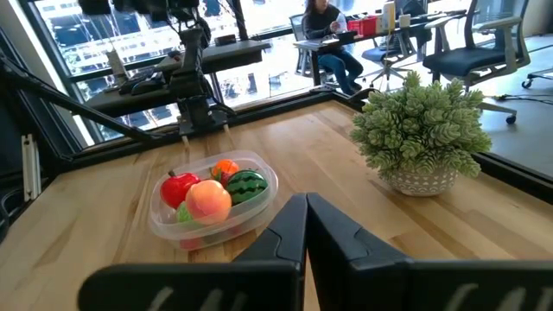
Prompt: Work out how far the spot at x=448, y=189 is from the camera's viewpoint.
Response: 36.5 cm or so.

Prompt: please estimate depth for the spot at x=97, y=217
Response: I'd say 45.4 cm.

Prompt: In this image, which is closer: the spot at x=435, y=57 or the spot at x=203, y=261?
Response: It's the spot at x=203, y=261.

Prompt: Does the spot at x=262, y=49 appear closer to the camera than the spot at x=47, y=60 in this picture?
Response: Yes.

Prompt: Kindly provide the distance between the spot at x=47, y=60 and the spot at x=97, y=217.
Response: roughly 310.8 cm

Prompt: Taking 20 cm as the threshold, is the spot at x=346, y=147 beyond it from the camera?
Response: Yes.

